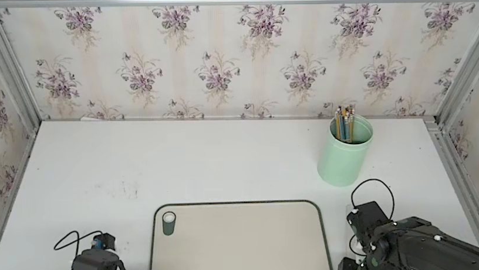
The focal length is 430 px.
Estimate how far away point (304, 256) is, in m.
0.955
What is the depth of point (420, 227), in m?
0.663
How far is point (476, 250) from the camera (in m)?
0.557
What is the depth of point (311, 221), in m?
1.009
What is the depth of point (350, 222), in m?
0.801
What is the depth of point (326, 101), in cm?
124.0
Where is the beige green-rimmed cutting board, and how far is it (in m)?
(235, 259), 0.945 m
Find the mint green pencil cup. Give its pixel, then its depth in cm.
(342, 159), 102.8 cm
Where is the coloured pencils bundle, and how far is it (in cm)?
(344, 117), 99.4 cm
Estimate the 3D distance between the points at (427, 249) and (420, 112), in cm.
77.5
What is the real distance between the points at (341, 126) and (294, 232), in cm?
27.0
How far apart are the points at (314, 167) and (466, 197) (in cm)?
39.0
